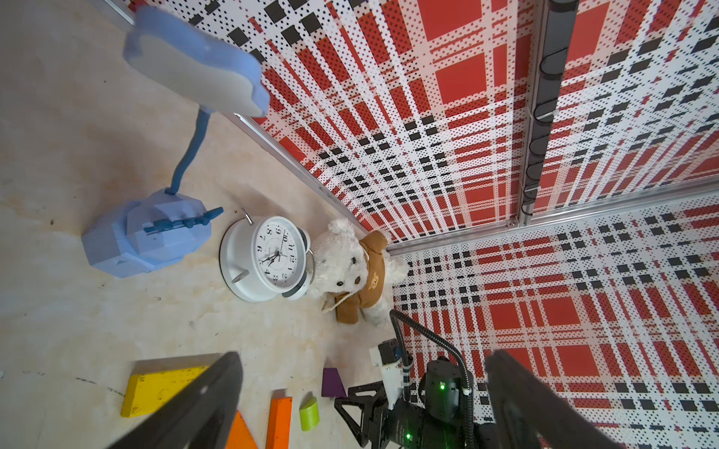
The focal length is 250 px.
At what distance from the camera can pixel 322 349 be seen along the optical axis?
18.42 inches

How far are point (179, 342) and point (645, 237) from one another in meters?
1.032

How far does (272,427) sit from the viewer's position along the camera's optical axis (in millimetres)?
332

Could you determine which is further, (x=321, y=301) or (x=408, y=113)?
(x=321, y=301)

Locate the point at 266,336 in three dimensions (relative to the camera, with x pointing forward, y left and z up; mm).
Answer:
(362, 138, -154)

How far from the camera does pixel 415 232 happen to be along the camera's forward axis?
0.893 metres

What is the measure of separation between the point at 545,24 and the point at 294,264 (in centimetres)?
42.8

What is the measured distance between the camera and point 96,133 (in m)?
0.236

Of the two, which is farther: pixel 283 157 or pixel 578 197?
pixel 578 197

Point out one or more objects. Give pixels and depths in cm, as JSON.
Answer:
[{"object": "orange bar", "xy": [279, 422], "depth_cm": 33.8}, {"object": "yellow bar", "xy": [156, 392], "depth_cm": 22.6}]

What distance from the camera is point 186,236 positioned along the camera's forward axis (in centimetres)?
20.0

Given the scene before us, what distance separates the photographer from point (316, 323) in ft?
1.538

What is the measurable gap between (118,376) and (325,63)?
0.413 metres

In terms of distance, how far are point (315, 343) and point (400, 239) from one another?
0.554 m

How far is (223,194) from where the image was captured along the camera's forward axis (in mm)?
345

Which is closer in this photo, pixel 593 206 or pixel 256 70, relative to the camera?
pixel 256 70

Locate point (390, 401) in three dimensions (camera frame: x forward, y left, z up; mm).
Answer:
(417, -47, -277)

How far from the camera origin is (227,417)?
8.6 cm
